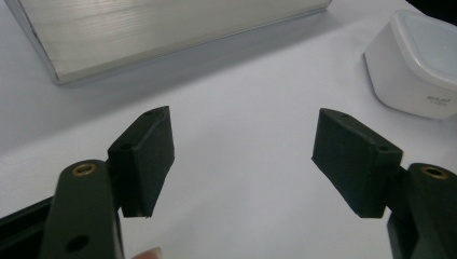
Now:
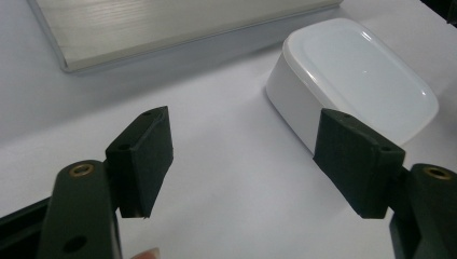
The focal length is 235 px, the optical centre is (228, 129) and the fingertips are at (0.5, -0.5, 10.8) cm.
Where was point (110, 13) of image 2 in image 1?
[100, 26]
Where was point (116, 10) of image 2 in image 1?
[107, 23]
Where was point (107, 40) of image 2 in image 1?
[97, 52]
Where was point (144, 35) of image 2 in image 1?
[135, 45]
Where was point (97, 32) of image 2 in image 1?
[88, 45]
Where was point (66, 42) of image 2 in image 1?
[57, 56]
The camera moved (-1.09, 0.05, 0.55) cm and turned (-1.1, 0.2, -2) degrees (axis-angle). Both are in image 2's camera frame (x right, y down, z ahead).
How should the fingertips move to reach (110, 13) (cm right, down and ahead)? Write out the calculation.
In image 1: (100, 26)
Lens distortion: small
Without the rotation = (100, 26) rotated by (1.1, -0.2, 2) degrees = (102, 16)
Parallax in x = 102 − 110 = -8 px, too small to triangulate
Depth by eye ≈ 22.5 cm
Right of the camera ≈ -11.5 cm
Down from the camera ≈ -11.3 cm
Offset = (right, down, depth) − fingertips = (-11.5, -11.3, 22.5) − (0.5, -0.5, 10.8) = (-12.0, -10.8, 11.7) cm
Between the fingers? no
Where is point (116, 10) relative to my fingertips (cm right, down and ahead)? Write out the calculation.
In image 1: (107, 23)
Lens distortion: small
Without the rotation = (107, 23) rotated by (1.1, -0.2, 2) degrees = (109, 13)
Parallax in x = 109 − 116 = -7 px, too small to triangulate
Depth by eye ≈ 23.0 cm
Right of the camera ≈ -11.1 cm
Down from the camera ≈ -11.8 cm
Offset = (right, down, depth) − fingertips = (-11.1, -11.8, 23.0) − (0.5, -0.5, 10.8) = (-11.6, -11.3, 12.2) cm
Between the fingers? no
